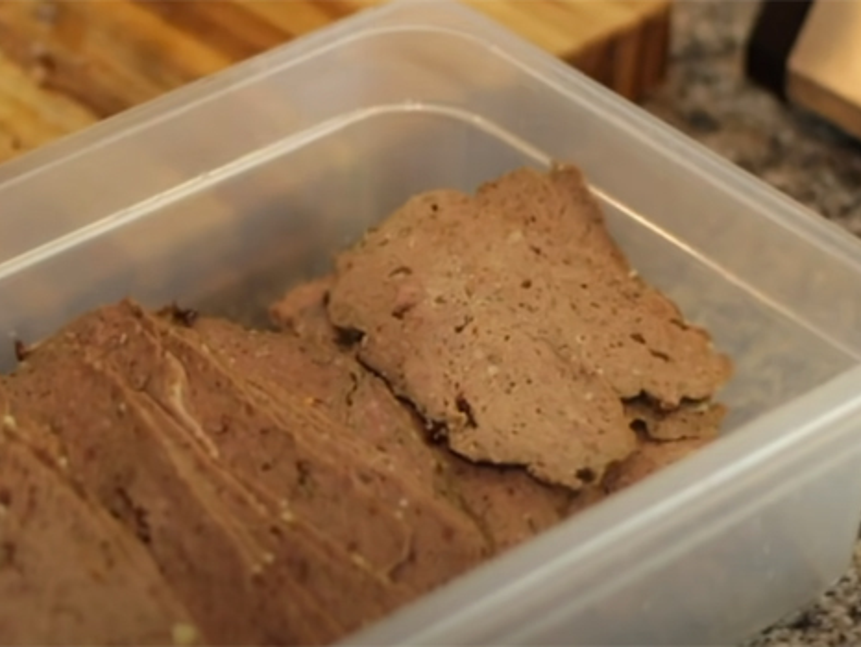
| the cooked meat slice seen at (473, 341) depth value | 34.9 inches |
